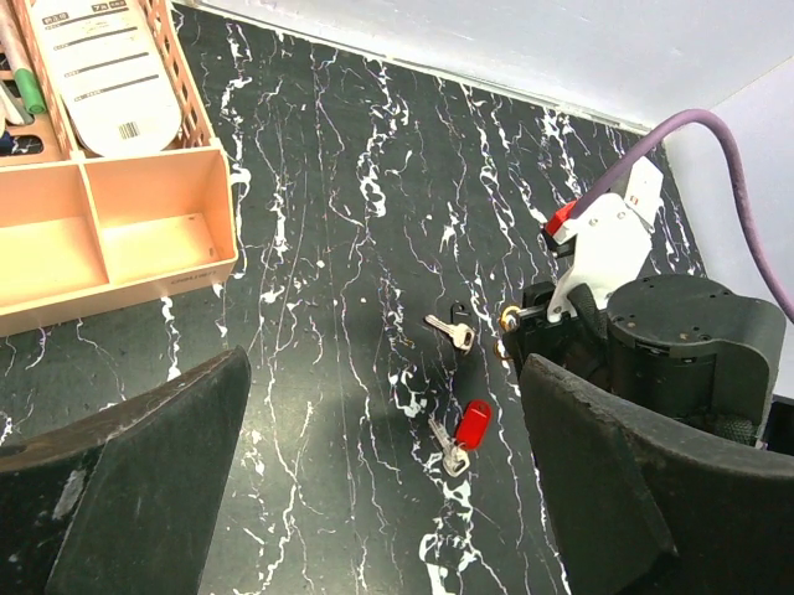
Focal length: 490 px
### In top-left-origin pixel coordinates, would checking whether the y of the silver key at (462, 334) exceeds the y of the red-headed key at (469, 434) return true?
no

### With columns numbered from the right edge, is the column shift that would bring the orange desk organizer at (65, 263) to the centre negative or positive?
negative

### Which side of centre, right or left, is the only one the part of the orange desk organizer at (65, 263) is present in?
left

### In a y-up frame laid over the photo, is the y component of the offset vector from the red-headed key at (469, 434) toward the silver key at (462, 334) positive or negative?
positive

